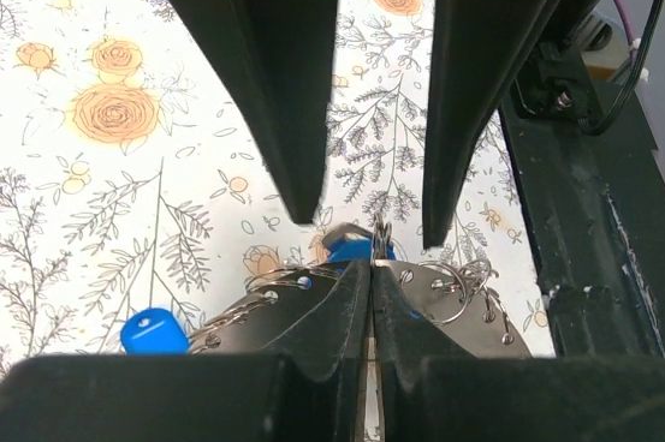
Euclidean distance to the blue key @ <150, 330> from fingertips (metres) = 0.108
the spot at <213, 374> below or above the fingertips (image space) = below
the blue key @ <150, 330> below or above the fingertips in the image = below
